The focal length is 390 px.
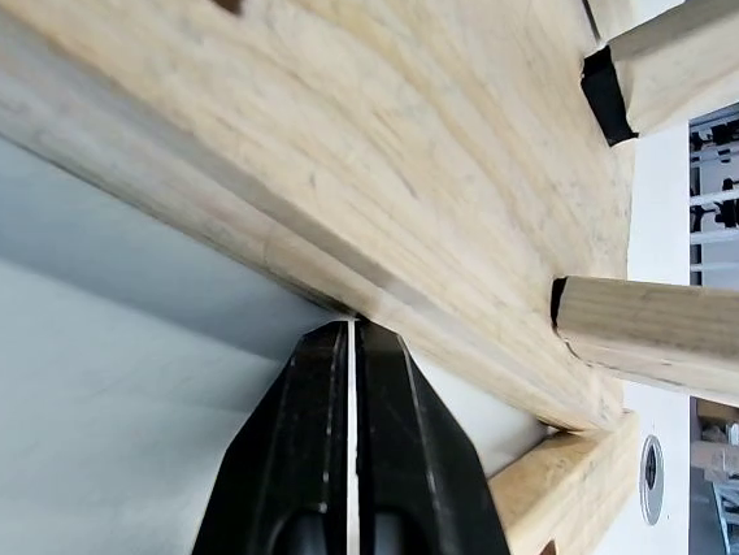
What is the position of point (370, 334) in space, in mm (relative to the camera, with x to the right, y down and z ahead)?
(0, 12, 78)

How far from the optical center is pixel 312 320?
0.09m

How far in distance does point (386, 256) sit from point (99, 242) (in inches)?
1.94

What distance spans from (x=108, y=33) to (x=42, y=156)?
2.4cm

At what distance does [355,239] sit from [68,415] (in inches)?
2.20

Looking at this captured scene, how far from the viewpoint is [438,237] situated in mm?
81

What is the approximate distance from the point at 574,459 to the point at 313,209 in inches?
5.72

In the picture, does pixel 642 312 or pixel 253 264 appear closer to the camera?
pixel 253 264

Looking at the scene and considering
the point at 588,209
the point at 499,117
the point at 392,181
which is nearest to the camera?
the point at 392,181

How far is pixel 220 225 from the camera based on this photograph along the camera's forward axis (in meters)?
0.07

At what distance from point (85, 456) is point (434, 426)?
59 millimetres

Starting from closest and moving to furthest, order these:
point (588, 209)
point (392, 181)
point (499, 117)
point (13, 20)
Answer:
point (13, 20), point (392, 181), point (499, 117), point (588, 209)

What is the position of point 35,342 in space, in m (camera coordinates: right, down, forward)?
(-0.053, 0.010, 0.060)

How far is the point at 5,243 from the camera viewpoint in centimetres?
5.9

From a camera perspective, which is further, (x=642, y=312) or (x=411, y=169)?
(x=642, y=312)

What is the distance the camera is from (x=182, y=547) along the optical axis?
70 millimetres

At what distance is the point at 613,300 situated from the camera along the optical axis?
118 millimetres

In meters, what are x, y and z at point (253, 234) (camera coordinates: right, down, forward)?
(-0.020, -0.007, 0.068)

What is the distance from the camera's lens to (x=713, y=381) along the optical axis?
0.11 meters

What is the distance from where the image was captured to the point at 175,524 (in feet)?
0.23

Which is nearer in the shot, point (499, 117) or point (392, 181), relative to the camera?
point (392, 181)

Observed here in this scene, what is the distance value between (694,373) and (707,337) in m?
0.01

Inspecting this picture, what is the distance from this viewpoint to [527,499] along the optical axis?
123 mm
